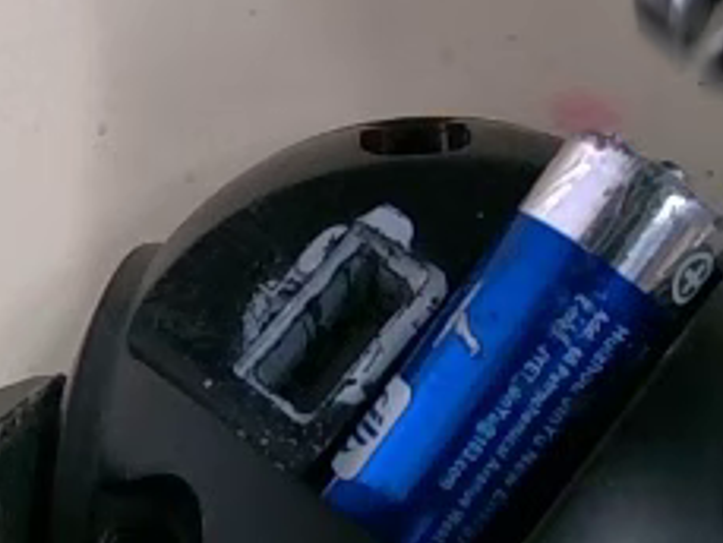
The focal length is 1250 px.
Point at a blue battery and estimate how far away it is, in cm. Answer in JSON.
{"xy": [525, 380], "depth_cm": 8.1}
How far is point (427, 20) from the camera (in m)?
0.119
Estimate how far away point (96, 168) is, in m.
0.116
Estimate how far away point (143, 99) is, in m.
0.118
